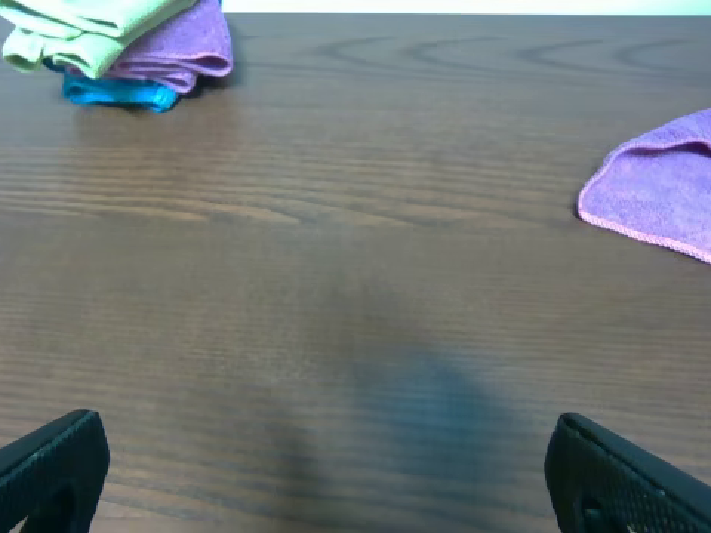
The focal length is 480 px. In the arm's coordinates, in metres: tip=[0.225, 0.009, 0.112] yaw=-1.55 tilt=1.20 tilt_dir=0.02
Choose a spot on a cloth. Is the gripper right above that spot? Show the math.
Cloth: pixel (689, 190)
Going straight down, the gripper lands: below the picture
Error right in the picture ≈ 0.254 m
Error up in the picture ≈ 0.223 m
Picture right, in the arm's axes = (cos(yaw), sin(yaw)) = (cos(-1.55), sin(-1.55)) = (0.021, -1.000)
Picture up, in the arm's axes = (-sin(yaw), cos(yaw)) = (1.000, 0.021)
Move = error right × picture right + error up × picture up = 0.254 × (0.021, -1.000) + 0.223 × (1.000, 0.021) = (0.228, -0.249) m
Goal = tip + move = (0.225, 0.009) + (0.228, -0.249) = (0.453, -0.240) m
Length of the move = √(0.228² + (-0.249)²) = 0.338 m
Lined up (within 0.02 m)? 0.338 ≥ 0.02, so no
